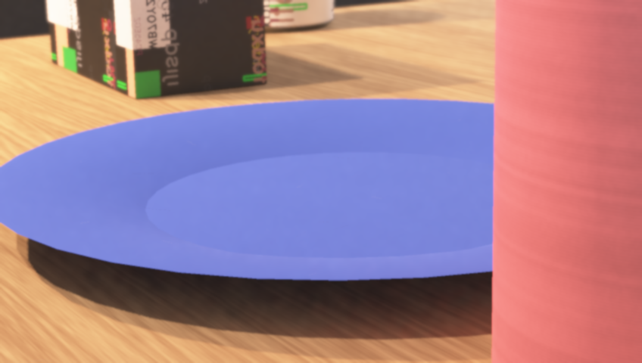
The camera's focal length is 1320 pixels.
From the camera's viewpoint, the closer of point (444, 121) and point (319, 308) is point (319, 308).
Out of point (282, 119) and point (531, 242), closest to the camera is point (531, 242).
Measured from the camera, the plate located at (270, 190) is 42.4 cm away.
